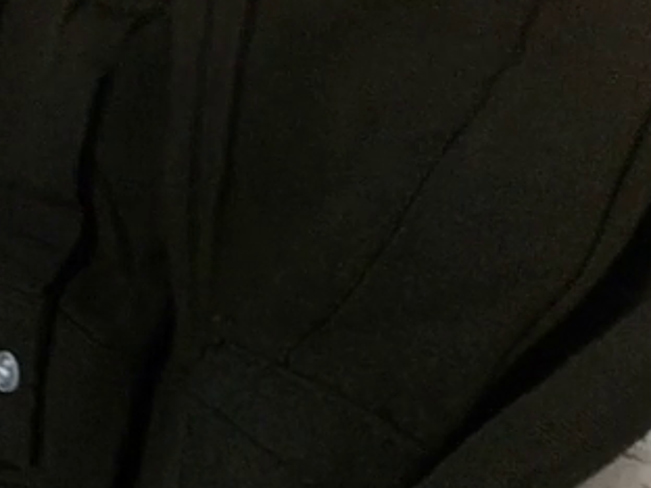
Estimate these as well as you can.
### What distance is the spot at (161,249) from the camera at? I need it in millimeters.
approximately 183 millimeters

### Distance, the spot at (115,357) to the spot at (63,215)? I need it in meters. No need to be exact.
approximately 0.05 meters

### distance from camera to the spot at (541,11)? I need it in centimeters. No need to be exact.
approximately 12 centimeters

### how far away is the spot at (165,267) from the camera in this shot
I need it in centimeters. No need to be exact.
approximately 18 centimeters

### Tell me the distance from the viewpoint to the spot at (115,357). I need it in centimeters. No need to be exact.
approximately 18 centimeters

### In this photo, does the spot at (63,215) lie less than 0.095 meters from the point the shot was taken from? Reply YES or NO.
NO

